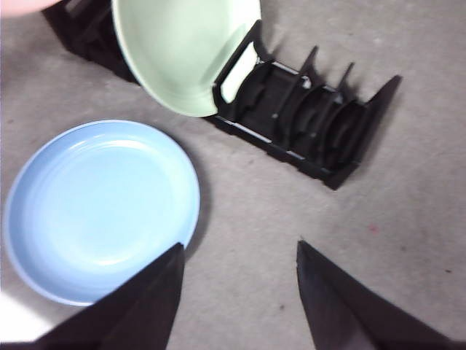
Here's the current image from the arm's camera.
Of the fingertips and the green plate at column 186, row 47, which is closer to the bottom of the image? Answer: The fingertips
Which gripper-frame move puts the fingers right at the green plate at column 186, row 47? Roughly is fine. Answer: Left: 60 mm, up: 70 mm and forward: 299 mm
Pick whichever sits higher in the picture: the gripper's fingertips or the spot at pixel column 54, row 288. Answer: The gripper's fingertips
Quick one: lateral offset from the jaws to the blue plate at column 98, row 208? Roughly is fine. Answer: Left: 155 mm
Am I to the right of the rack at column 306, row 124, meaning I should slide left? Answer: Nope
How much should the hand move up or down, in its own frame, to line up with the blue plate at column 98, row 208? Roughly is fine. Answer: Down: 95 mm
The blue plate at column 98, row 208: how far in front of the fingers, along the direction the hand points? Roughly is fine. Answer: 222 mm
